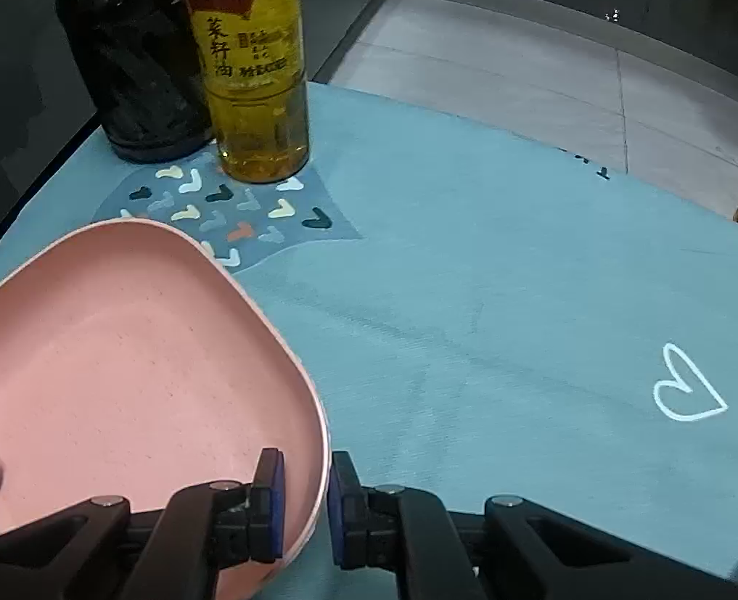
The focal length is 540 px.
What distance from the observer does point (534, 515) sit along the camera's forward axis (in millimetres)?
86

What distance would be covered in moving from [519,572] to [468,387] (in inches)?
6.86

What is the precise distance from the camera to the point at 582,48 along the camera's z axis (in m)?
1.39

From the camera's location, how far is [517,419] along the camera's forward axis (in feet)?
0.78

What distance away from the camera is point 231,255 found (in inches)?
10.98

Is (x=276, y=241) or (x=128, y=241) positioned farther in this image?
(x=276, y=241)

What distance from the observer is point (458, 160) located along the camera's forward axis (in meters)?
0.33

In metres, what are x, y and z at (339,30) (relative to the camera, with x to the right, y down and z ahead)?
(-0.052, -0.635, 1.157)

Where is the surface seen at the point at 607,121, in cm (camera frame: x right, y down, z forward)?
(60.4, -44.7, 120.7)

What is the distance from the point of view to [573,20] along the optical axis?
136.9 cm

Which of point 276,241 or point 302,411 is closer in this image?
point 302,411

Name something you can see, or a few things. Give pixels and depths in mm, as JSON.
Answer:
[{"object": "counter", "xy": [516, 286], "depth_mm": 275}]

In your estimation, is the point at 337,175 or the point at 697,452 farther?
the point at 337,175

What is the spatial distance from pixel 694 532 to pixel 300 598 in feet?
0.61

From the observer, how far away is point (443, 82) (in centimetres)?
123.8

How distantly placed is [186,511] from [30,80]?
464 mm

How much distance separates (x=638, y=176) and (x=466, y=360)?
1.08 meters

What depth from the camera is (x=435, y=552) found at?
7.4cm
